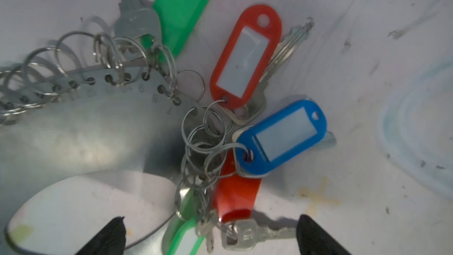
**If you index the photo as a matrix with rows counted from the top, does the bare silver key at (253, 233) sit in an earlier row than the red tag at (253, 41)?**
No

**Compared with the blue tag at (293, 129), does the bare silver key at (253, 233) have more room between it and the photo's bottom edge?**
No

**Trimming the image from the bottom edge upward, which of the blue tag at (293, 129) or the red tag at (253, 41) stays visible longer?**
The red tag

